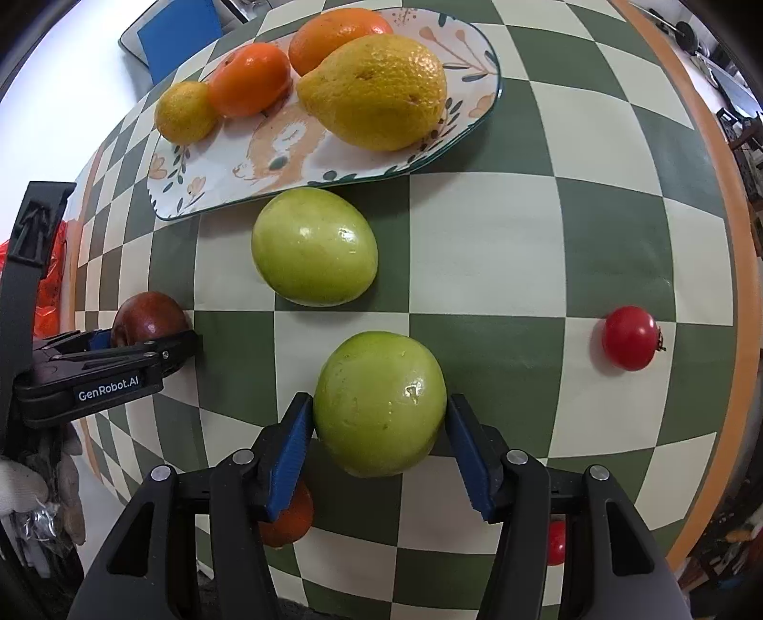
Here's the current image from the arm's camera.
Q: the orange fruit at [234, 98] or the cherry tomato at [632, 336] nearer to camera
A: the cherry tomato
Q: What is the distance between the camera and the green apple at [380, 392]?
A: 3.7 inches
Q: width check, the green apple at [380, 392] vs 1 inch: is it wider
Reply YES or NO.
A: YES
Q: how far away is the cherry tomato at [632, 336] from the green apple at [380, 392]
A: 4.5 inches
